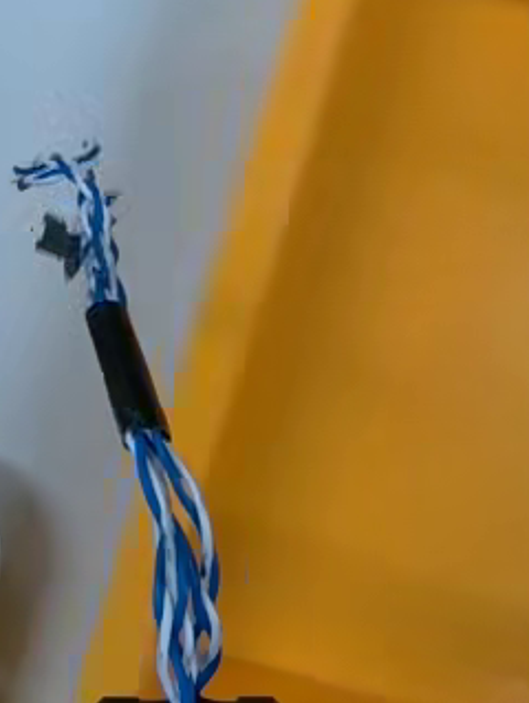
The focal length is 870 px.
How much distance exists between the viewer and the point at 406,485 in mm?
332

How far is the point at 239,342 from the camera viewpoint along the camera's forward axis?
0.258 m

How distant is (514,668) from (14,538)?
0.636ft

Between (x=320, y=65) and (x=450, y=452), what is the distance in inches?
6.06

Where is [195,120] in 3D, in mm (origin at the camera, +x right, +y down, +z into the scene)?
(-26, -86, 317)

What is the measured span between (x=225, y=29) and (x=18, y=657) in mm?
247

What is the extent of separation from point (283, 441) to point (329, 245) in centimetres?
7.4

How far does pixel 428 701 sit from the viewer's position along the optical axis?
339mm

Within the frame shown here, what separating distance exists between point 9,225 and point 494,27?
0.194 meters

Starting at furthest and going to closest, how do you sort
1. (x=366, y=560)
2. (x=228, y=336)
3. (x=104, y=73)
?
(x=366, y=560) > (x=104, y=73) > (x=228, y=336)

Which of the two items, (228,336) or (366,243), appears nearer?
(228,336)

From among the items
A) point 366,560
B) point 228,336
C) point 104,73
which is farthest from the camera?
point 366,560

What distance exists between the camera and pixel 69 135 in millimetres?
313

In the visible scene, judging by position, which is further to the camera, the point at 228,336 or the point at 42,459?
the point at 42,459

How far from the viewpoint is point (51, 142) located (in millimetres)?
313

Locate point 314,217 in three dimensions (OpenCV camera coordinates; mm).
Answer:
(18, -50, 321)

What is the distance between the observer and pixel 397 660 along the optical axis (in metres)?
0.337

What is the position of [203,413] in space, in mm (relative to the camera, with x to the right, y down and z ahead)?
(-18, 18, 258)

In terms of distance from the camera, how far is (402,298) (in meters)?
0.326

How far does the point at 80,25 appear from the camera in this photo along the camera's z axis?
310 mm

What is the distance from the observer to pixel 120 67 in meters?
0.313

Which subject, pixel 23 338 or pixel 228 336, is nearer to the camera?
pixel 228 336

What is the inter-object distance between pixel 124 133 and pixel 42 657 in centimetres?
19.9
